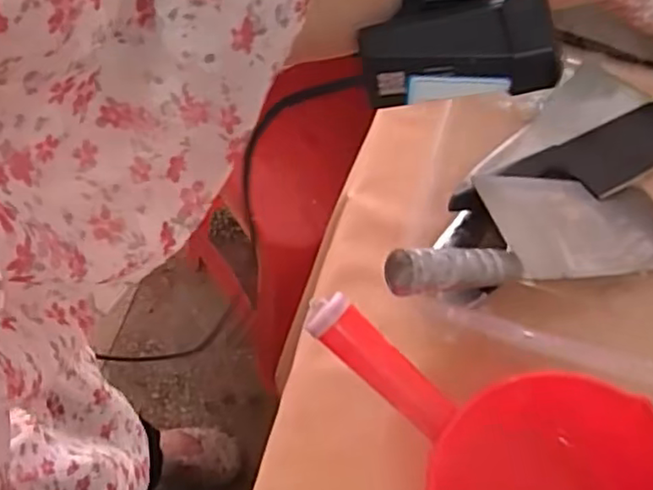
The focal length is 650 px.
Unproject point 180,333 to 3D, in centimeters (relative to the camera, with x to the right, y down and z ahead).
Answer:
(-28.9, 17.4, 126.5)

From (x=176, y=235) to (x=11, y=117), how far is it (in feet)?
0.29

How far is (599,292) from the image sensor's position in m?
0.58

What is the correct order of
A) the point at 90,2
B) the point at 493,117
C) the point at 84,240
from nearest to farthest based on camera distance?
the point at 90,2 < the point at 84,240 < the point at 493,117

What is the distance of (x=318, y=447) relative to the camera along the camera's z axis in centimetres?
49.8

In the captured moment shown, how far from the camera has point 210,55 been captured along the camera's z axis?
245 millimetres

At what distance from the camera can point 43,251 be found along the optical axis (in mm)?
203

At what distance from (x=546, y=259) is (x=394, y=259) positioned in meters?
0.14

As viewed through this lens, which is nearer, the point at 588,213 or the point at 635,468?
the point at 635,468

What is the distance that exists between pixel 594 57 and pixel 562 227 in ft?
0.84

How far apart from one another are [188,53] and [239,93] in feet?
0.08

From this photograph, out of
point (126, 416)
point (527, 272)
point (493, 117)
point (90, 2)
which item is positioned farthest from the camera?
point (493, 117)

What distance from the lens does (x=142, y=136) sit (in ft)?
0.81

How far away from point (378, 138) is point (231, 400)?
786mm

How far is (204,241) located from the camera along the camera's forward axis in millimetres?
1147

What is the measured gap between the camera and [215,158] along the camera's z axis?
26.9 cm

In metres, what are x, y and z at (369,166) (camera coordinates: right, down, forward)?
(0.040, -0.074, 0.609)

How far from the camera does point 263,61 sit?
245 mm

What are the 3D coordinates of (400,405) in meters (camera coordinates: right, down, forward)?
(0.049, 0.105, 0.424)

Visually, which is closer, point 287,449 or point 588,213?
point 287,449

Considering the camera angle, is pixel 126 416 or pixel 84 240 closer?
pixel 84 240

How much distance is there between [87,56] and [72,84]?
1.1 centimetres

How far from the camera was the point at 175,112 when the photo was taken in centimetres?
25.6
